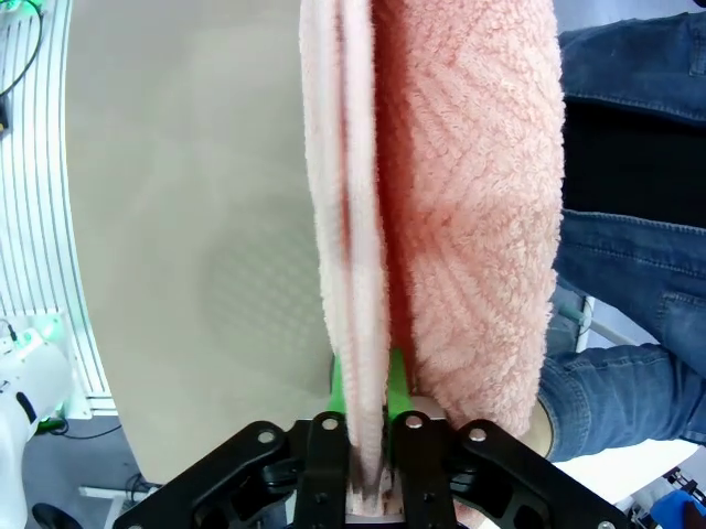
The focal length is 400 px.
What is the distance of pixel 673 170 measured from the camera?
274 millimetres

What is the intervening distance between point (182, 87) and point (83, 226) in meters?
0.24

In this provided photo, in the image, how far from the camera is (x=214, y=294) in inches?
21.23

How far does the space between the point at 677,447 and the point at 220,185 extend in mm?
1618

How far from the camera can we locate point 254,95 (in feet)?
1.57

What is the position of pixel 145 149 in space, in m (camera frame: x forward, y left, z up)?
(0.467, 0.281, 0.164)

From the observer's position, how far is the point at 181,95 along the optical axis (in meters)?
0.46

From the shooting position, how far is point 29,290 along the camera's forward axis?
59.5 centimetres

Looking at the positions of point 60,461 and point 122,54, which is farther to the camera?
point 60,461

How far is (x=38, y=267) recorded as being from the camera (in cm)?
59.1

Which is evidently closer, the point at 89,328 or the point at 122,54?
the point at 122,54

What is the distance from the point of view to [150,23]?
42.0cm

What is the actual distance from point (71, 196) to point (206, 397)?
0.37 meters

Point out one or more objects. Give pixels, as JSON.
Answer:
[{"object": "towel", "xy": [463, 198]}]

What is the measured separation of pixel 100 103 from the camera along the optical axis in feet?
1.43

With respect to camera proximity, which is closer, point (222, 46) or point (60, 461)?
point (222, 46)

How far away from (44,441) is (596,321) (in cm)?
289.7

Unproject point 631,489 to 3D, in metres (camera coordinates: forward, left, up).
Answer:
(0.979, -0.947, -0.745)
